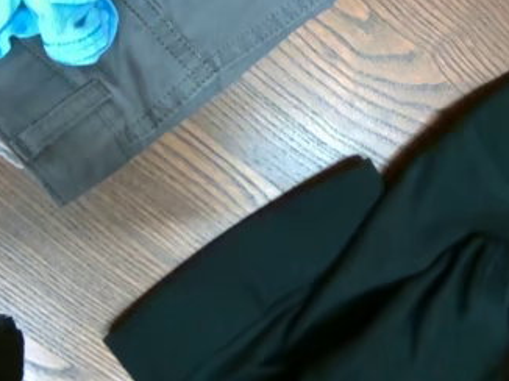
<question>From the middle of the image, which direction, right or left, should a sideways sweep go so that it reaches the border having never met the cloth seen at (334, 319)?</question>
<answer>left</answer>
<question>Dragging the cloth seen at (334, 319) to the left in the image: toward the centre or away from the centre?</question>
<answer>toward the centre</answer>
